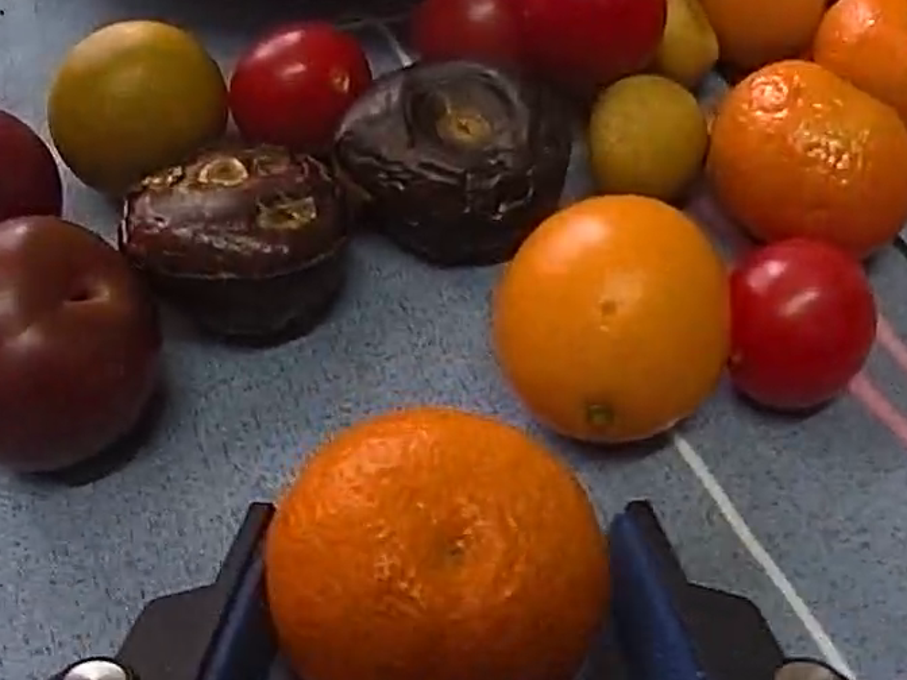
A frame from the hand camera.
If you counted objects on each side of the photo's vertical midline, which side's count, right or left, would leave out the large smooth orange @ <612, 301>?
Left
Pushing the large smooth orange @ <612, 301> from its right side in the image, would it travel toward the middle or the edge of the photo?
The middle
